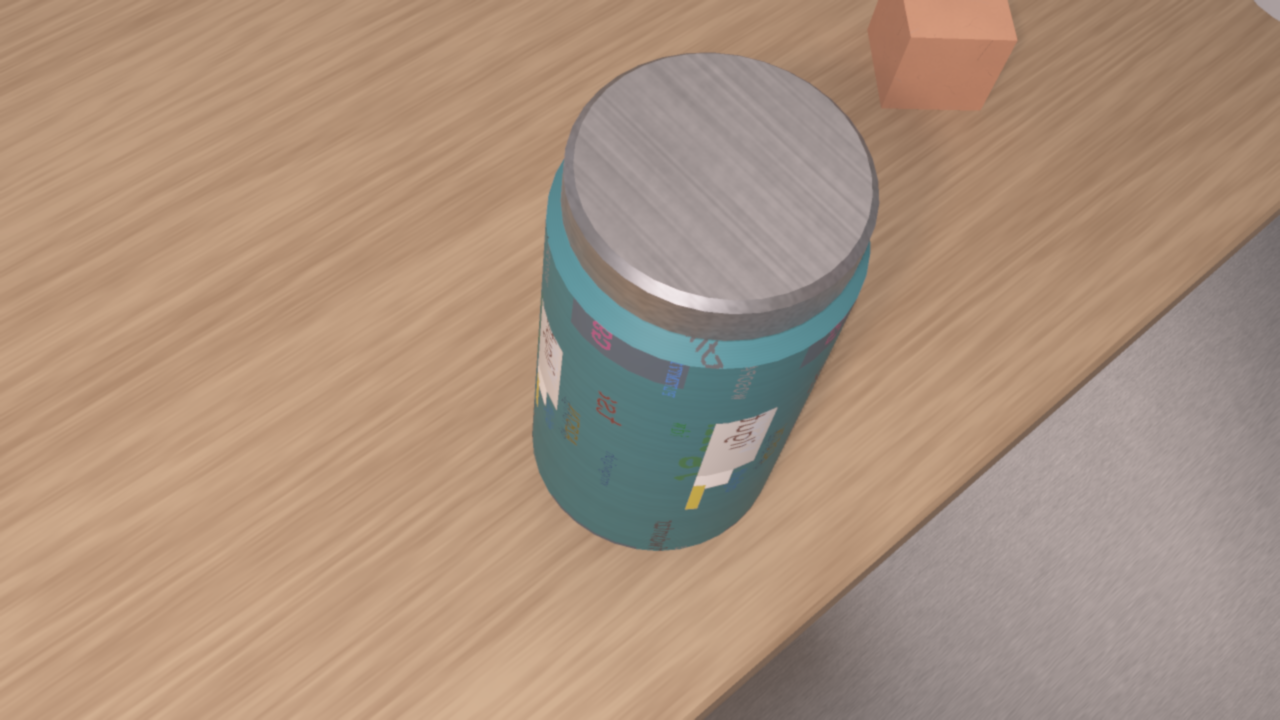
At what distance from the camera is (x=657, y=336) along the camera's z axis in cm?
26.4

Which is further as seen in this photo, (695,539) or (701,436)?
(695,539)

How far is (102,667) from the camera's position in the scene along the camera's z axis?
341mm

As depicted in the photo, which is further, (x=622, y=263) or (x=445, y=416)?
(x=445, y=416)

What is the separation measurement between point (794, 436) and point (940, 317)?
0.227ft

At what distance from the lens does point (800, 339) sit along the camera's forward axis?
268 millimetres

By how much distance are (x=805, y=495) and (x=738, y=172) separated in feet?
0.485

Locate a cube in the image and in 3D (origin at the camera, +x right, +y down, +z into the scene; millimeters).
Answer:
(939,51), at (103, -106, 434)

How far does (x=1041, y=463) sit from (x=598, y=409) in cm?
106.8

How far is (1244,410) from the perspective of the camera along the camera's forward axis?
4.373ft

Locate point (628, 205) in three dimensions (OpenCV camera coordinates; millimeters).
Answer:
(-2, -31, 258)

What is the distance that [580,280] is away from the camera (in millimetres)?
269

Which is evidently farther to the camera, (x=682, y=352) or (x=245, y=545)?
(x=245, y=545)

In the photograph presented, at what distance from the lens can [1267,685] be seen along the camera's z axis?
1.193 m

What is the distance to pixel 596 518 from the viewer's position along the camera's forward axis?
0.355 m

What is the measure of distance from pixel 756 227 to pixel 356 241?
0.629 ft

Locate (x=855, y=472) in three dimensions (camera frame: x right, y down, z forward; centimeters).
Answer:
(6.6, 3.5, 39.1)

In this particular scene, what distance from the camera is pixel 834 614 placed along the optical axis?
1.183 m
